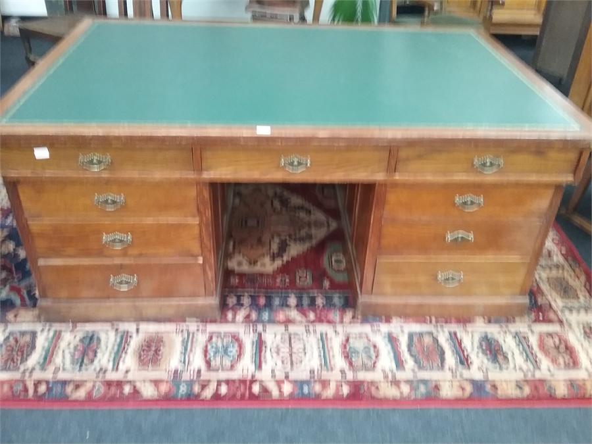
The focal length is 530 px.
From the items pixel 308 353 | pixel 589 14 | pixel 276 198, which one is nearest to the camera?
pixel 308 353

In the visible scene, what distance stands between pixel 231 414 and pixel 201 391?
115 mm

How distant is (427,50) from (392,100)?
52 centimetres

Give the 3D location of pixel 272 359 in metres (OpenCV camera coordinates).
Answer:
(-0.07, 0.41, 1.57)

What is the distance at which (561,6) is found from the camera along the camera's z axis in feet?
10.7

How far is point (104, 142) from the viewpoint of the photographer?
1276 mm

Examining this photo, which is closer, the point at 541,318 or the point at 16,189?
the point at 16,189

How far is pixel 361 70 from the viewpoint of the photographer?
166 centimetres

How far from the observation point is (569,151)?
4.46ft

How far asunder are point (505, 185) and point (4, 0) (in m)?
4.30

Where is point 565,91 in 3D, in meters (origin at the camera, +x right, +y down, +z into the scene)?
(1.67, -0.81, 3.29)

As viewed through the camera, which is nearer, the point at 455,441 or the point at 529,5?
the point at 455,441

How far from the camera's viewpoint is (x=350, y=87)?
4.99 ft

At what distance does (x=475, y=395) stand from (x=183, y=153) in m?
1.04

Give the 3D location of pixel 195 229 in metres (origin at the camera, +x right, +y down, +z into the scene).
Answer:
(-0.28, 0.02, 1.49)

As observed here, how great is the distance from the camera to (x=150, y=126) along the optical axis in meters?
1.27

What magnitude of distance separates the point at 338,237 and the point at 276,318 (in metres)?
0.52

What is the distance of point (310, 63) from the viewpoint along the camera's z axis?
1702mm

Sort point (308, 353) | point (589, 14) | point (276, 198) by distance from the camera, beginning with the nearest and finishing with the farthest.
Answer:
point (308, 353) → point (276, 198) → point (589, 14)

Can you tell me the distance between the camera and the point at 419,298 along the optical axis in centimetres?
169

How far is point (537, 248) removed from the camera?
1574 millimetres

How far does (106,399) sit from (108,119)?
75cm

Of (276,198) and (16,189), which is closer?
(16,189)
